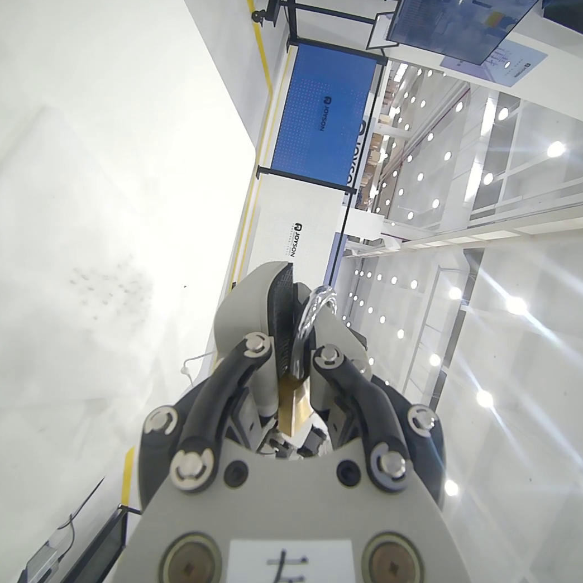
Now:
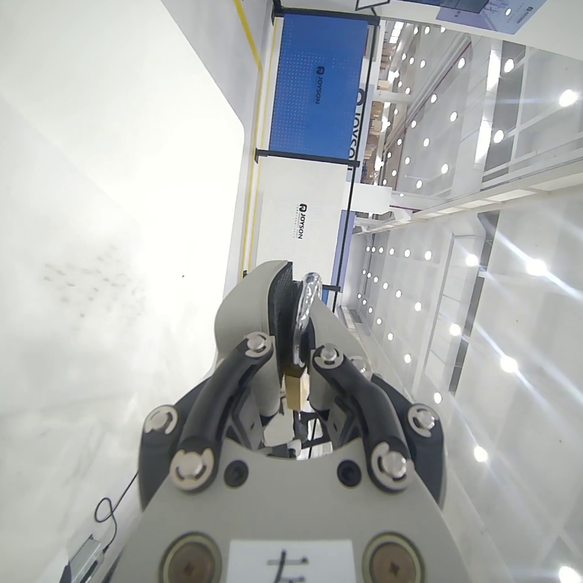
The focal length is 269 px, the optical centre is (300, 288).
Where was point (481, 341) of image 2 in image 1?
[460, 373]
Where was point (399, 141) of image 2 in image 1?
[395, 173]
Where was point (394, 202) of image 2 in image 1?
[385, 230]
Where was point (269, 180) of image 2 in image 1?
[268, 197]
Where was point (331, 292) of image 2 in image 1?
hidden
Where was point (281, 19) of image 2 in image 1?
[295, 48]
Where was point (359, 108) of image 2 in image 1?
[360, 138]
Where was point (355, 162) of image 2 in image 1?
[352, 189]
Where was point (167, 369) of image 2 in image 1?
[159, 376]
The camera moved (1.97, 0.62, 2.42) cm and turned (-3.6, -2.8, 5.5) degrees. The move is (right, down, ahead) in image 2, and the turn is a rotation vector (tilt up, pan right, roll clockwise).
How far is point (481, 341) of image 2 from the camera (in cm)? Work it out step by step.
Match in image 1: (460, 373)
Lens distortion: small
Corrected for the turn = (460, 373) rotated by (3.6, 2.8, -5.5) degrees = (482, 341)
Parallax in x = 482 − 481 = 1 px, too small to triangulate
Depth by eye ≈ 463.8 cm
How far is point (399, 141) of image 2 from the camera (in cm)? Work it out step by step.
Match in image 1: (395, 173)
Lens distortion: small
Corrected for the turn = (395, 173) rotated by (3.6, 2.8, -5.5) degrees = (400, 140)
Parallax in x = 400 − 399 = 1 px, too small to triangulate
Depth by eye ≈ 666.3 cm
